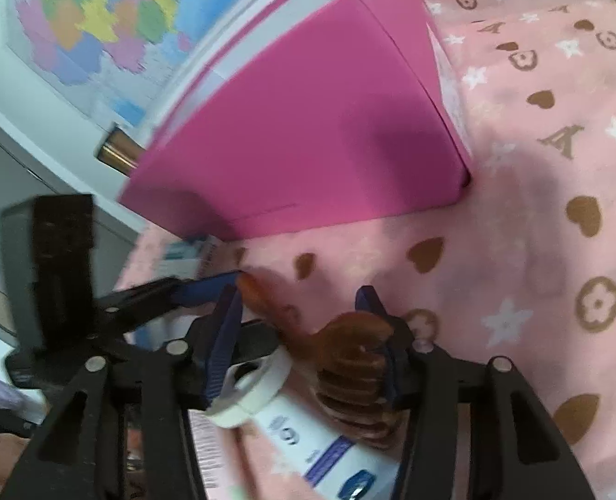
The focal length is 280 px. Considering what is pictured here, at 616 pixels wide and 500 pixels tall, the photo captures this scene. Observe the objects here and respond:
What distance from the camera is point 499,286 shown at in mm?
91

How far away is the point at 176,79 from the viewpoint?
0.407 meters

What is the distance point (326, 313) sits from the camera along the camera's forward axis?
0.145 meters

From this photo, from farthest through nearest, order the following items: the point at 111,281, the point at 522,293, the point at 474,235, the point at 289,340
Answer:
the point at 111,281, the point at 289,340, the point at 474,235, the point at 522,293

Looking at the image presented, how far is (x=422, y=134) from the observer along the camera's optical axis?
9.0 cm

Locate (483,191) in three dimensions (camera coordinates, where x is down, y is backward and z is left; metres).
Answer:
(-0.025, -0.112, -0.082)

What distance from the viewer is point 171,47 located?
0.337m

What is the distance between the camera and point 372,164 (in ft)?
0.368

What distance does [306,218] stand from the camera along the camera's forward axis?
0.173 meters

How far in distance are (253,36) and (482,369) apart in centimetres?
37.6

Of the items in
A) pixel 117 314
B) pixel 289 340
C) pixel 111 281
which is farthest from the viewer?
pixel 111 281

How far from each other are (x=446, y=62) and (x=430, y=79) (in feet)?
0.253

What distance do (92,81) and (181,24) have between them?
352 mm

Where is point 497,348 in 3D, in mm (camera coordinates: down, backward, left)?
(37, -82, -69)

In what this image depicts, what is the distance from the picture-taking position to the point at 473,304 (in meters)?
0.097

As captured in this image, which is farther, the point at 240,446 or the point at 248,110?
the point at 240,446

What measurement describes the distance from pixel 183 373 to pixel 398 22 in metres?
0.130

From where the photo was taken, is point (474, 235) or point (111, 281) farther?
point (111, 281)

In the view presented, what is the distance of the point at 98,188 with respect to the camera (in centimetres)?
112.5

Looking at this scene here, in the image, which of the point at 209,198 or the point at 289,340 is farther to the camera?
the point at 209,198

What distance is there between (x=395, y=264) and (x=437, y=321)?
36 millimetres

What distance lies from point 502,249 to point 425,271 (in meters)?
0.036

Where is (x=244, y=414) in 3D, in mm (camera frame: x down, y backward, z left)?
(79, -116, 28)
